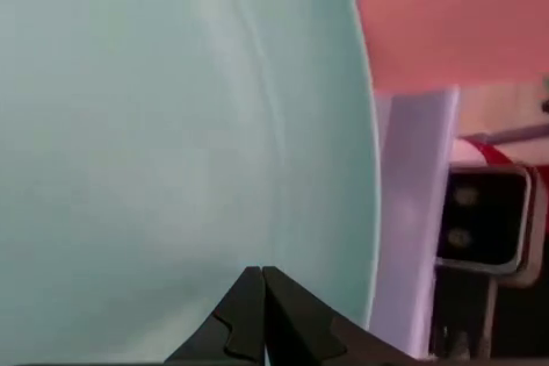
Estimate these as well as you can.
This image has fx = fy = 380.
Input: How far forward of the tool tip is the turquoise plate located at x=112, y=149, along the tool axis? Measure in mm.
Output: Roughly 7 mm ahead of the tips.
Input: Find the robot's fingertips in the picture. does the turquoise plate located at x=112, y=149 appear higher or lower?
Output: In the picture, the turquoise plate located at x=112, y=149 appears higher than the robot's fingertips.
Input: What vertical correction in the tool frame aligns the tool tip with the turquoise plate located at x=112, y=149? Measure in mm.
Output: You'd move 37 mm up.
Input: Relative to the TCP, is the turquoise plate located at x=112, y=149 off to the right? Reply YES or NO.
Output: NO
